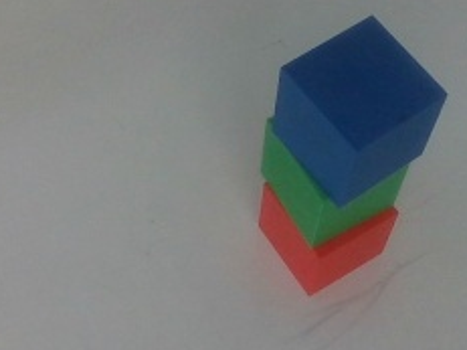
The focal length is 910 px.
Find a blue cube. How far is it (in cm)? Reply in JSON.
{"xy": [358, 104], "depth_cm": 37.0}
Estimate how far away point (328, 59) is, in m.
0.377
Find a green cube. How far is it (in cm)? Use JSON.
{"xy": [322, 217], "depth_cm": 41.6}
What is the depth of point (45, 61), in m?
0.558
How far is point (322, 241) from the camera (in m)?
0.445
